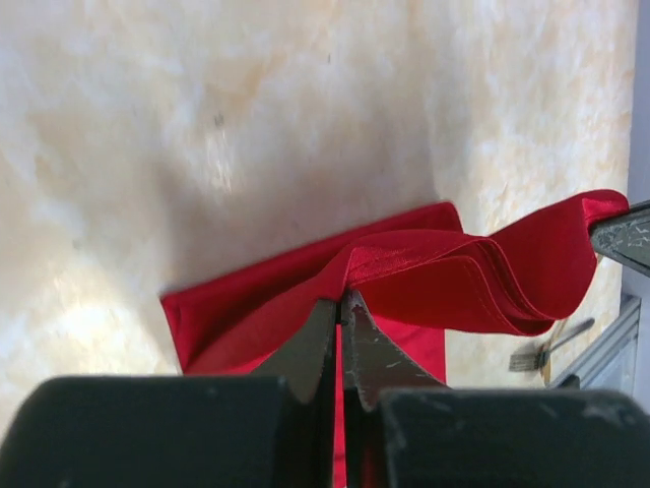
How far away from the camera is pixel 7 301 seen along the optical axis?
21.6cm

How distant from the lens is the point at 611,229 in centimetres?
22.1

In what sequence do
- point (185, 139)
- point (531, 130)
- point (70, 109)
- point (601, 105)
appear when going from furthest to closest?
point (601, 105) > point (531, 130) > point (185, 139) > point (70, 109)

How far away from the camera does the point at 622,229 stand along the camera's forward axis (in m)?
0.220

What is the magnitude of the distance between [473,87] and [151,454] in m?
0.400

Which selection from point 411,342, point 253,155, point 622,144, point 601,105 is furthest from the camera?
point 622,144

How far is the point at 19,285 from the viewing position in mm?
218

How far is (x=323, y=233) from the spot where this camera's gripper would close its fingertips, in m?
0.168

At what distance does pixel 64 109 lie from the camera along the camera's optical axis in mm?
213

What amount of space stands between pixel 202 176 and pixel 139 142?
38 mm

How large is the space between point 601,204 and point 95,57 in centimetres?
26.6

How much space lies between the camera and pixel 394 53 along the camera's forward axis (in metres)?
0.317

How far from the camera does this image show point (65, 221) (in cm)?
22.3

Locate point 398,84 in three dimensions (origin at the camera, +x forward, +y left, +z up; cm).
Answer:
(32.6, -5.5, 11.9)

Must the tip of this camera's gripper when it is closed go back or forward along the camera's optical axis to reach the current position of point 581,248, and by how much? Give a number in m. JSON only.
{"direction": "forward", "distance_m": 0.062}

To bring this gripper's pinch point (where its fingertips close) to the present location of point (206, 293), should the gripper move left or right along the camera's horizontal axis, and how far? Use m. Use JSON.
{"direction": "left", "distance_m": 0.077}

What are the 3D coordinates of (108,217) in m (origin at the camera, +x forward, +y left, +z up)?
(0.234, 0.114, 0.014)

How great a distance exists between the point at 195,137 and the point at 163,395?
0.777 feet

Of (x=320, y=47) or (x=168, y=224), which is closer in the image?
(x=168, y=224)

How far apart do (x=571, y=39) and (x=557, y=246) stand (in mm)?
343

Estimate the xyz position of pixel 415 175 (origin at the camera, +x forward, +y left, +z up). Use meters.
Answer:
(0.356, -0.074, 0.056)

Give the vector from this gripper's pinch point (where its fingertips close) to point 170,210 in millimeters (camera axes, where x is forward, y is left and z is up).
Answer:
(102, 93, 38)

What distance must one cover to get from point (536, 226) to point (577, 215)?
20 millimetres

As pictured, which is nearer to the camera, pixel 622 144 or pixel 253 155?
pixel 253 155

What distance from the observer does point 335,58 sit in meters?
0.291

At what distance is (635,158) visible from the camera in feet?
2.051
